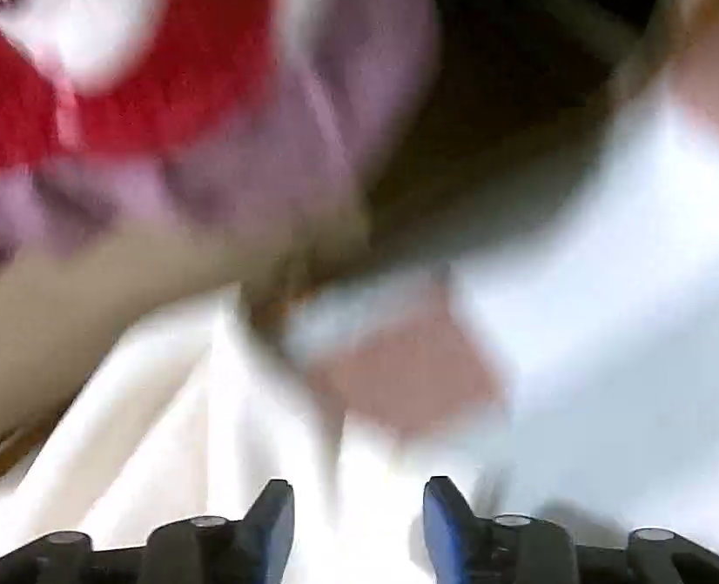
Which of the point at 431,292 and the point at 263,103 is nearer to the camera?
the point at 263,103

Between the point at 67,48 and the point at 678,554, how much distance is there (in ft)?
0.65

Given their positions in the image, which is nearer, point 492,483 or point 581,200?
point 492,483

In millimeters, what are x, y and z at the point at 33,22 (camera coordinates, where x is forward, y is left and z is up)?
(166, 97, 84)

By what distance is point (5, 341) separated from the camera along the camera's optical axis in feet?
0.87

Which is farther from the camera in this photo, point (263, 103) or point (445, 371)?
point (445, 371)

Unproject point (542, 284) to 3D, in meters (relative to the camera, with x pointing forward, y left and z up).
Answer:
(0.275, -0.080, 0.004)

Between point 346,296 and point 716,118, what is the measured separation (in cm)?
19.4

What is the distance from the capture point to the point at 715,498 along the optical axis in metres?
0.20

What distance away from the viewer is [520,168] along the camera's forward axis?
31.9 cm

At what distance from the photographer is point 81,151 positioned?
0.21 meters

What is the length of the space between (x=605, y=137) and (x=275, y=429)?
0.21 meters

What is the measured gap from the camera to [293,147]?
0.681 ft

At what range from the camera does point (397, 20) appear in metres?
0.20

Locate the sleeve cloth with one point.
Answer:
[207, 441]

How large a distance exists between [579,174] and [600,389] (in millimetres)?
116

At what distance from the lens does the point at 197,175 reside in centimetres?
21.0

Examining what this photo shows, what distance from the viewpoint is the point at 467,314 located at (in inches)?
11.05
